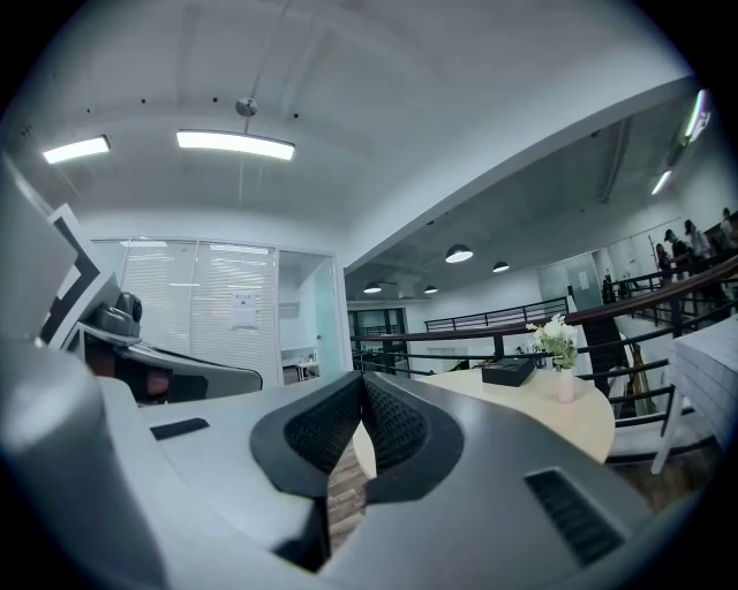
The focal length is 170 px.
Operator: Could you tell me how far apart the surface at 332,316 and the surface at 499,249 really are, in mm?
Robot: 5805
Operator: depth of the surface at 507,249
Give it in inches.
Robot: 188.2
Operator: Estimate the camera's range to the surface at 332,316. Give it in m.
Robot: 2.770
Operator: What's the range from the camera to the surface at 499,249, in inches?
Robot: 195.8
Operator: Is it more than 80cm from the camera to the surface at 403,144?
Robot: Yes.
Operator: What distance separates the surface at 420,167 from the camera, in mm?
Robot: 1588
